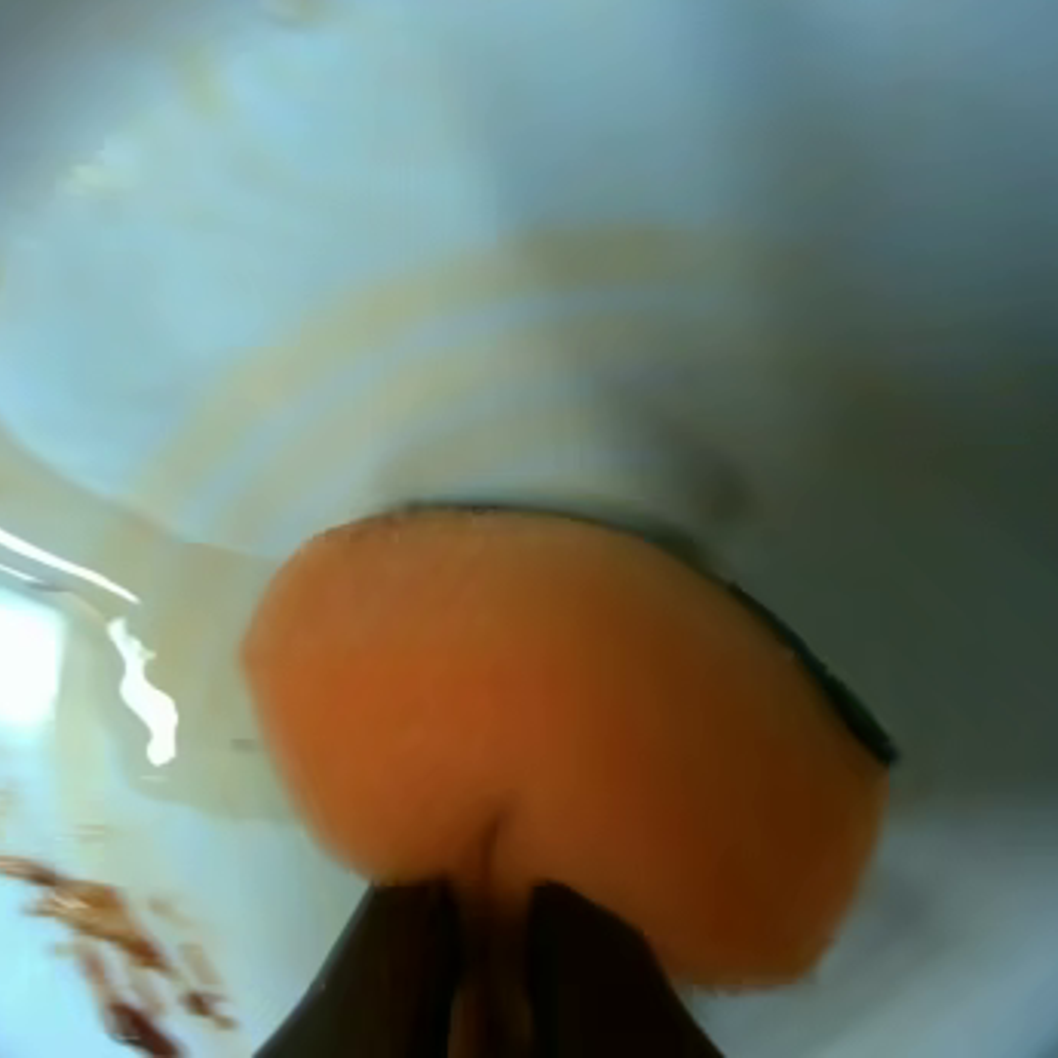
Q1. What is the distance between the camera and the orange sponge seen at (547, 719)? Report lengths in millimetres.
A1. 88 mm.

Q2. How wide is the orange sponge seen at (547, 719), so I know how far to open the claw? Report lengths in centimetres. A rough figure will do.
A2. 3 cm.

